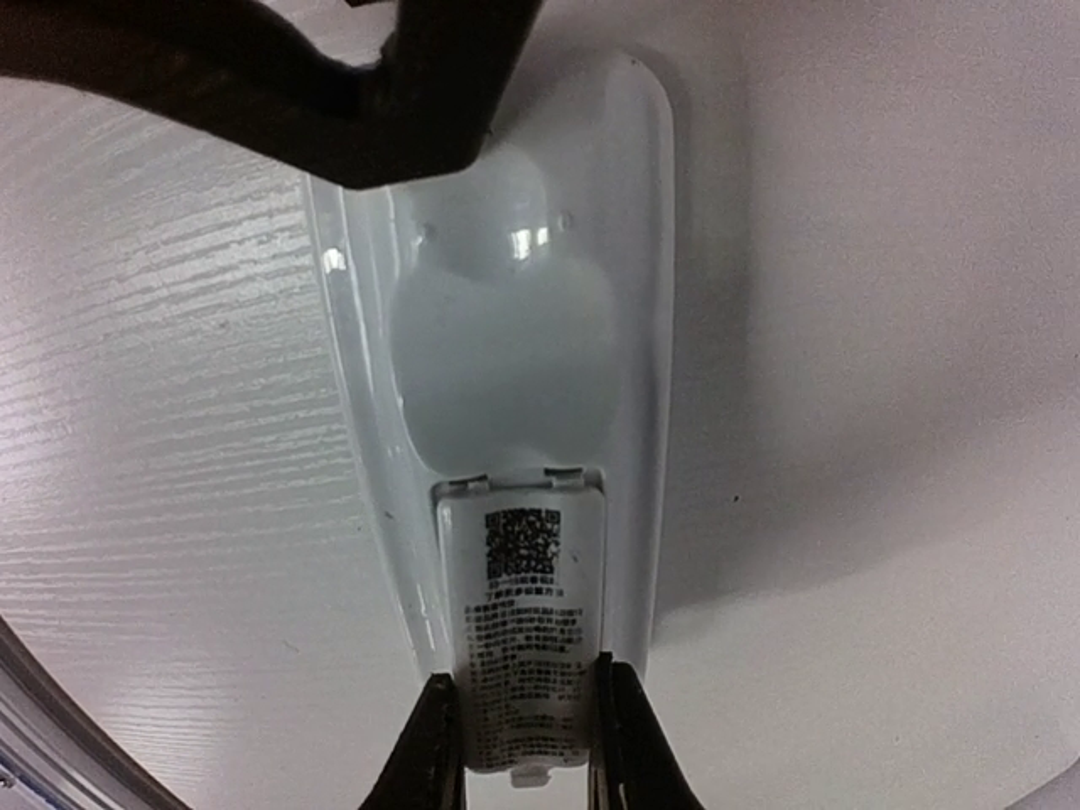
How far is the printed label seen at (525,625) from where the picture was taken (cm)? 8.3 cm.
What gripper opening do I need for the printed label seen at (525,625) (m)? Somewhere near 0.023 m.
